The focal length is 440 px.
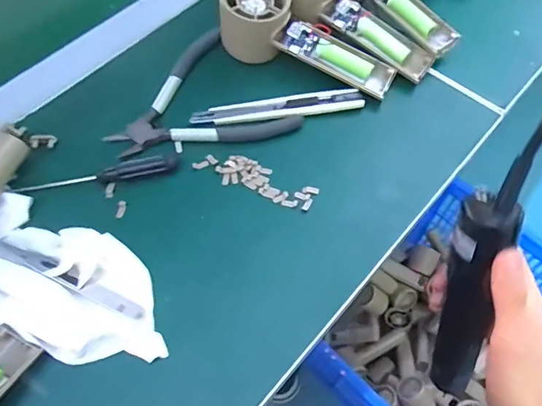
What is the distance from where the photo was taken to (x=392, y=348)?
860mm

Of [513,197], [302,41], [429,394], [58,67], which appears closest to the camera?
[513,197]

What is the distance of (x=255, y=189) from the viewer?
34.3 cm

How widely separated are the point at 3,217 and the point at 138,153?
0.10 m

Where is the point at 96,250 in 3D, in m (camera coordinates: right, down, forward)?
(-0.116, 0.032, 0.306)

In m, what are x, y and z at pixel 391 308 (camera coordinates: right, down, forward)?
(0.250, 0.219, 0.902)

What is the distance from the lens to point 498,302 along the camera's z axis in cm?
26.8

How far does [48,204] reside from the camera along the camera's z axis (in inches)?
13.27

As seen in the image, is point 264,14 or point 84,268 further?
point 264,14

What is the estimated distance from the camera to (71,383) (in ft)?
0.93

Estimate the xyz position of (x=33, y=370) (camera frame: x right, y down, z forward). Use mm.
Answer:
(-143, 102, 280)

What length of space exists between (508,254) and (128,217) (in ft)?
0.86

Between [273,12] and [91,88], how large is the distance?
6.67 inches

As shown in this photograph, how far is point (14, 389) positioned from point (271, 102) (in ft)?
0.87

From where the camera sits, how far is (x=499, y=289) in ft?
0.88

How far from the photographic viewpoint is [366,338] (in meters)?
0.88

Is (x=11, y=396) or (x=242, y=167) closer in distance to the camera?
(x=11, y=396)

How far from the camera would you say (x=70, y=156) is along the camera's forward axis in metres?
0.38

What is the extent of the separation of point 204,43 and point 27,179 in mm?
182

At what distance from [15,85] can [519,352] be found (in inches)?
17.67

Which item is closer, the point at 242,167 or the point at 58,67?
the point at 242,167

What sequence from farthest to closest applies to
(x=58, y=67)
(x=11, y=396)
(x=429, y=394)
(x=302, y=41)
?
(x=429, y=394), (x=58, y=67), (x=302, y=41), (x=11, y=396)

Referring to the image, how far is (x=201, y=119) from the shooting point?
0.37m
